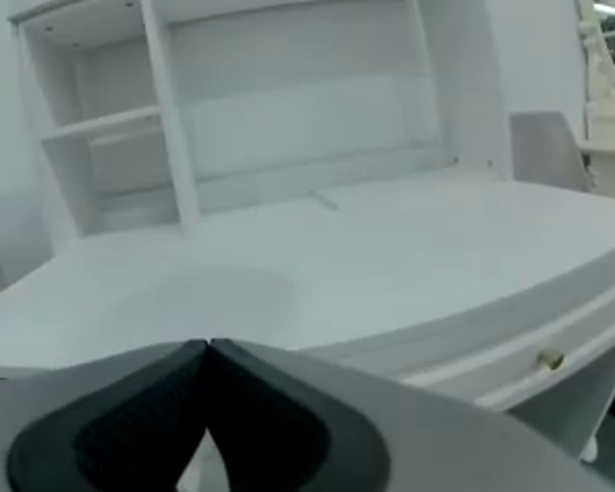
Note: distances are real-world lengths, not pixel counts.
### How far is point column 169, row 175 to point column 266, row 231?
Approximately 0.356 meters.

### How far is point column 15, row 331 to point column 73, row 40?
Approximately 0.654 meters.

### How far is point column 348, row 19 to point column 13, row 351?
Approximately 0.957 meters.

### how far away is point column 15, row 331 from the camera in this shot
About 0.255 meters from the camera.

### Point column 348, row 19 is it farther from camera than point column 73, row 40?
yes

